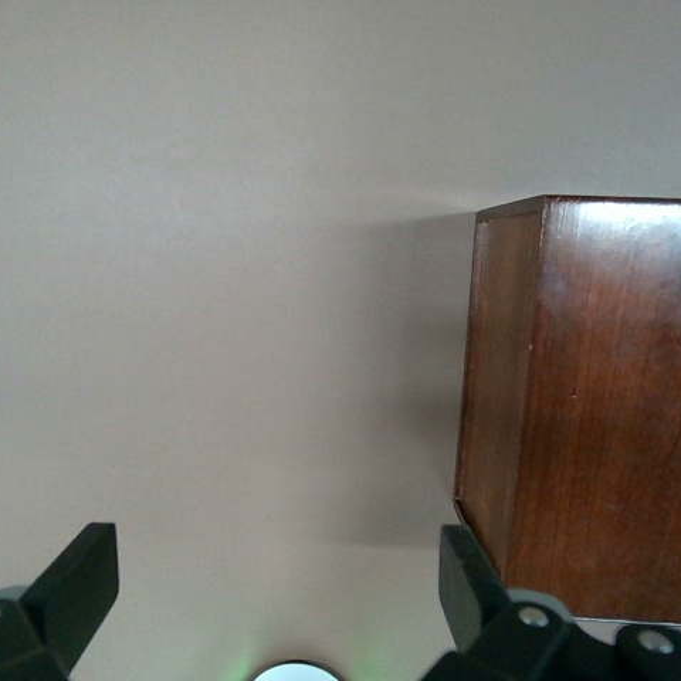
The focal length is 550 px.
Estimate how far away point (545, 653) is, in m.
0.095
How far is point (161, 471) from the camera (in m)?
0.681
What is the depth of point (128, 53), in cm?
59.7
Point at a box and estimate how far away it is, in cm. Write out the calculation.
Location: (620, 412)
Opposite edges: (607, 199), (607, 616)
Apparent span = 616 - 199 = 417 px
True span ≈ 33.6 cm
Distance from the camera = focal length · true span / apparent span = 550 · 33.6 / 417 = 44.3 cm
